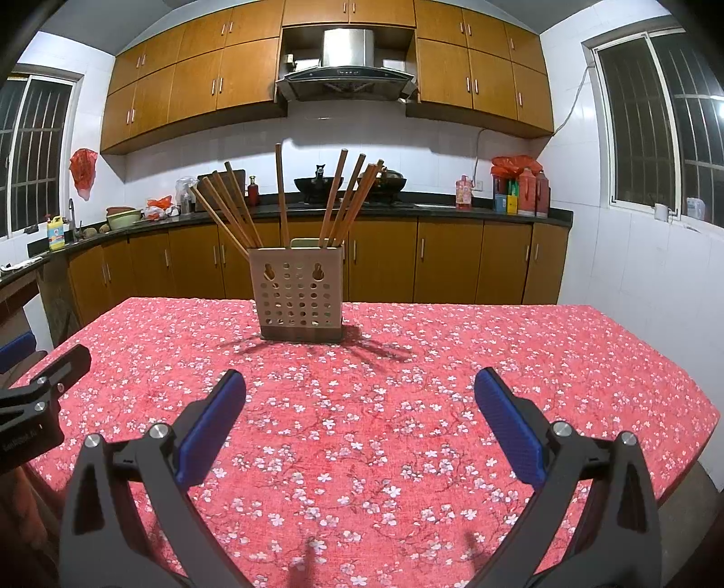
Q: Is the distance from the camera to the surface at (191, 295) smaller than the distance from the camera to the surface at (454, 335)? Return a boolean.
A: false
Q: How long would a straight line from the surface at (271, 482) to the surface at (385, 424) be in inches? Number only.
A: 4.9
Q: Is the distance from the camera to the surface at (364, 317) greater than the distance to the surface at (385, 424)? Return a boolean.
A: true
Q: Tell me if the surface at (129, 222) is nearer to the camera than 30 inches. Return a boolean.
A: false
